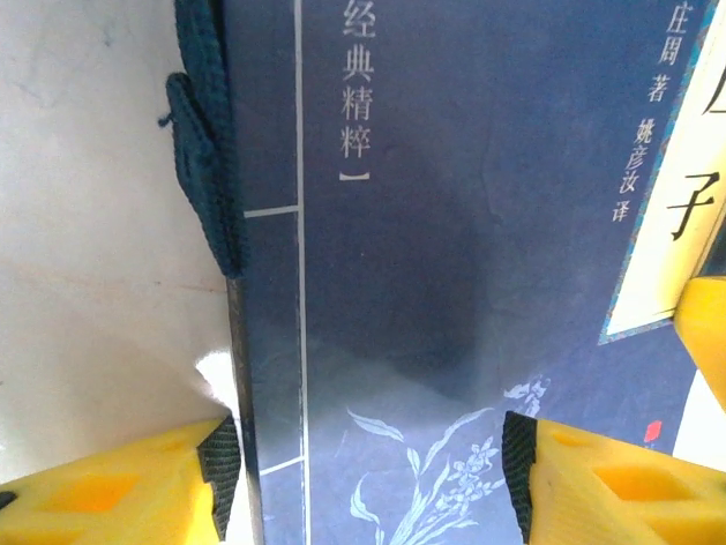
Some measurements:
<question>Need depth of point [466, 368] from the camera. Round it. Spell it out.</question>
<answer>Four inches</answer>
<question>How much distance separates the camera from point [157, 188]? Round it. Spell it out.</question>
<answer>Three inches</answer>
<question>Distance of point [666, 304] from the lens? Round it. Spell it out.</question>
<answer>Five inches</answer>
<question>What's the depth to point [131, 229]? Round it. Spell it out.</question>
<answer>Three inches</answer>
